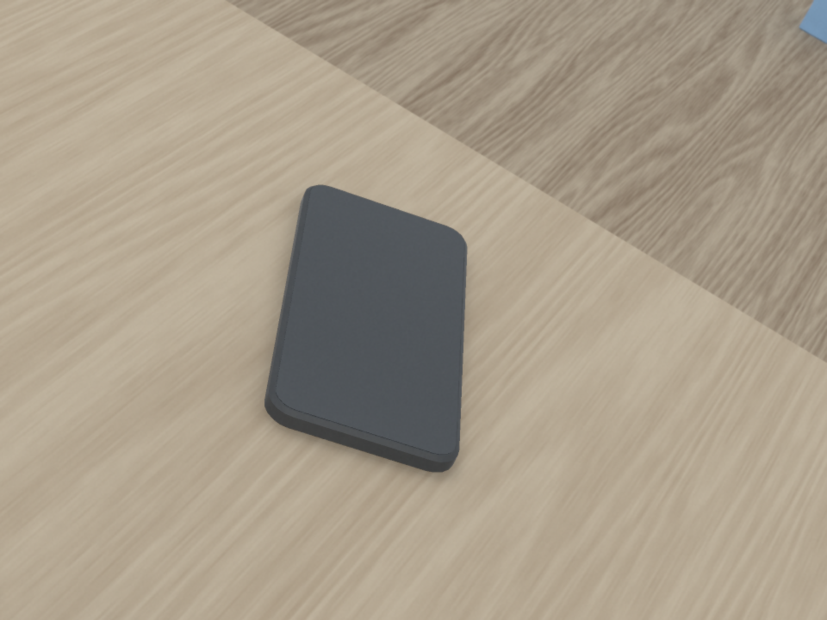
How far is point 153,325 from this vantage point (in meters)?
0.60

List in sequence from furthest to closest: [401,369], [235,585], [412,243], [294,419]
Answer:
[412,243] > [401,369] > [294,419] > [235,585]

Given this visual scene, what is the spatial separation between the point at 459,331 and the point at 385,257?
0.145ft

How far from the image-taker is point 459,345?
0.64 m

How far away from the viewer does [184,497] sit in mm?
539

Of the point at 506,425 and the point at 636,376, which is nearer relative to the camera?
the point at 506,425

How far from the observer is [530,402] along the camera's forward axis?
64.1 centimetres

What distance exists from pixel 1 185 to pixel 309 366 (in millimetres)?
133

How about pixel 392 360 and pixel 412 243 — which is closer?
pixel 392 360

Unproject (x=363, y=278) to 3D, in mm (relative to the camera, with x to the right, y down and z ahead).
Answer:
(-19, -12, 648)

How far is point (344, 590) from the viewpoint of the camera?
1.750 ft

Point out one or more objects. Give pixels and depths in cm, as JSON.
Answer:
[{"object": "phone", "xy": [372, 331], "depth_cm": 62.6}]

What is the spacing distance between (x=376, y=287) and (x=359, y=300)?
0.041 ft

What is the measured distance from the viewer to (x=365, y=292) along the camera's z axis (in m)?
0.64

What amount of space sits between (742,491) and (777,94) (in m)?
2.54

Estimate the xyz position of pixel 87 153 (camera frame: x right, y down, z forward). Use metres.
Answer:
(-0.124, -0.060, 0.661)

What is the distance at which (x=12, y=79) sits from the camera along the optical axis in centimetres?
68.1

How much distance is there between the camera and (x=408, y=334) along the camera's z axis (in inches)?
24.87
